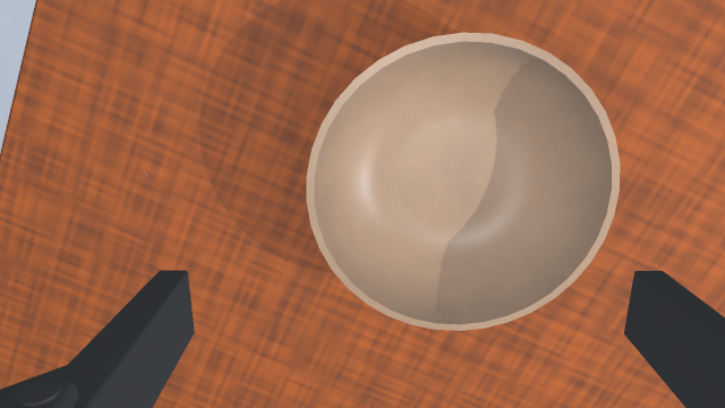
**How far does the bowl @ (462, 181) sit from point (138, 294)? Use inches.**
6.3

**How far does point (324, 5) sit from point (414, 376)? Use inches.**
7.1

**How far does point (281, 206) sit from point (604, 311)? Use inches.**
6.3

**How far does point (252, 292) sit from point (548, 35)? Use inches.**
6.9

